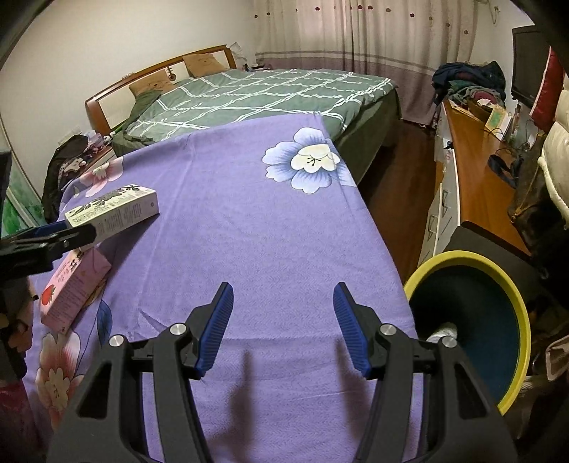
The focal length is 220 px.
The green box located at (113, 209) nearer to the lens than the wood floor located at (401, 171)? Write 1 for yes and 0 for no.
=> 1
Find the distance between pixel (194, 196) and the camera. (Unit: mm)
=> roughly 255 millimeters
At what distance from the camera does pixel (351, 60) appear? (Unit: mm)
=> roughly 1949 millimeters
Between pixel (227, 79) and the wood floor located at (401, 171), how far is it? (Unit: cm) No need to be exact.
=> roughly 189 centimeters
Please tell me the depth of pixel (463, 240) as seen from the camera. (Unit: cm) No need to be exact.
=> roughly 42 centimeters
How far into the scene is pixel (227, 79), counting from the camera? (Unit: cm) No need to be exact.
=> roughly 180 centimeters
